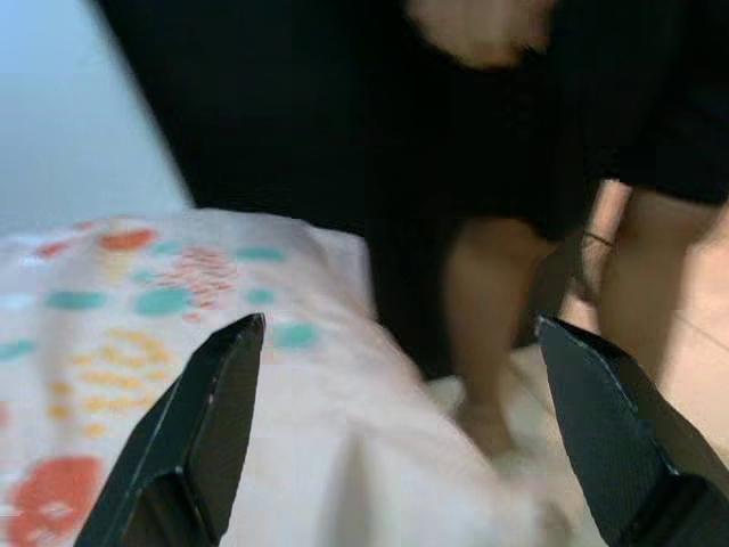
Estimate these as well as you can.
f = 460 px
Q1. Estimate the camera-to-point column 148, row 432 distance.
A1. about 7.2 cm

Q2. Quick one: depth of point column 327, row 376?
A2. about 22.4 cm

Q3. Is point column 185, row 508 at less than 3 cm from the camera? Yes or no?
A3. no

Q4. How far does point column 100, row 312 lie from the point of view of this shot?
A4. about 26.1 cm

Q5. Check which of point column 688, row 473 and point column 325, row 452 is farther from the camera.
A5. point column 325, row 452

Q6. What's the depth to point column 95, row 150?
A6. about 38.0 cm

